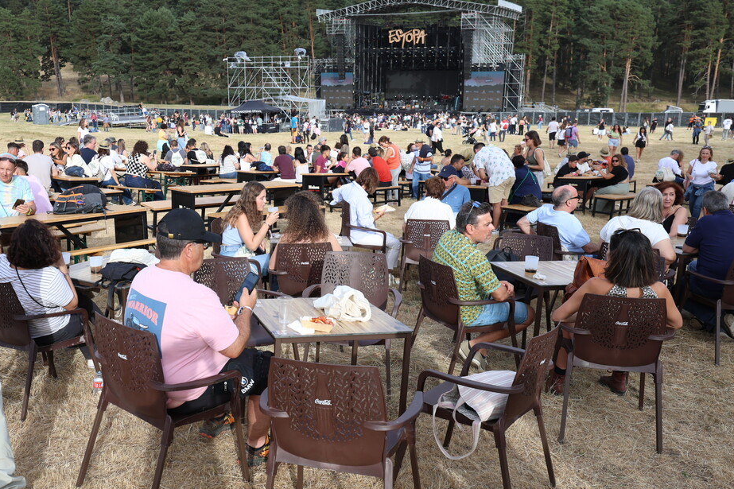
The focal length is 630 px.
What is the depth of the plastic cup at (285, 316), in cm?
327.0
